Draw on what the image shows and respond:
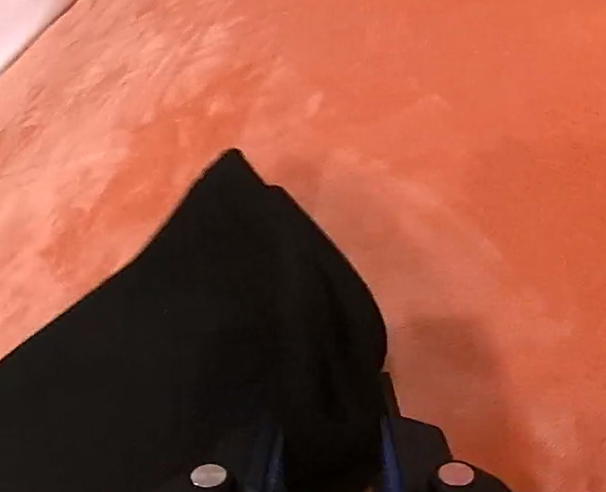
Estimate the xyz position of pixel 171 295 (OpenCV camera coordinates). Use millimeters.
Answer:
(-51, 19, 172)

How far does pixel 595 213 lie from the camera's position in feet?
0.402

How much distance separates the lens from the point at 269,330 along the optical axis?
142 mm

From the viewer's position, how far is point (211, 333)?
0.501 feet

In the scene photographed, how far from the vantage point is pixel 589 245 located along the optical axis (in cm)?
11.9

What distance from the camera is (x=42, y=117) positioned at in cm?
40.5

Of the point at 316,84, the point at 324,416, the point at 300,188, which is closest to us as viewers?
the point at 324,416

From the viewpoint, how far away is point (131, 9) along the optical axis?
45.7 cm

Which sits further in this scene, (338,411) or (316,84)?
(316,84)

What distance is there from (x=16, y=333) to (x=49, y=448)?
0.357 feet

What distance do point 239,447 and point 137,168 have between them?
200mm

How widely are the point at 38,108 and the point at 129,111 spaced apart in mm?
232

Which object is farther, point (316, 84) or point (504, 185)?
point (316, 84)

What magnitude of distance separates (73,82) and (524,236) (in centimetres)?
45.0

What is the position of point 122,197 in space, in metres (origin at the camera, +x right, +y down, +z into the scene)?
(-0.102, -0.028, 0.243)

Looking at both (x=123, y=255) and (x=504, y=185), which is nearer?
(x=504, y=185)

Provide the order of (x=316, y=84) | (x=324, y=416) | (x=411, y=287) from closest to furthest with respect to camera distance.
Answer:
(x=324, y=416) → (x=411, y=287) → (x=316, y=84)

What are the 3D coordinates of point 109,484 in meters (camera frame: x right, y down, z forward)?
(-0.072, 0.085, 0.138)

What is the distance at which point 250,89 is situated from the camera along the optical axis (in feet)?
0.779

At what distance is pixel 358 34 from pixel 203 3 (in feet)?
0.651

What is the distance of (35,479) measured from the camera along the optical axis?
154 millimetres

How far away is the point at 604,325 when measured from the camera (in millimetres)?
106

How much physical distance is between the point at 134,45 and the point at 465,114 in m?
0.330
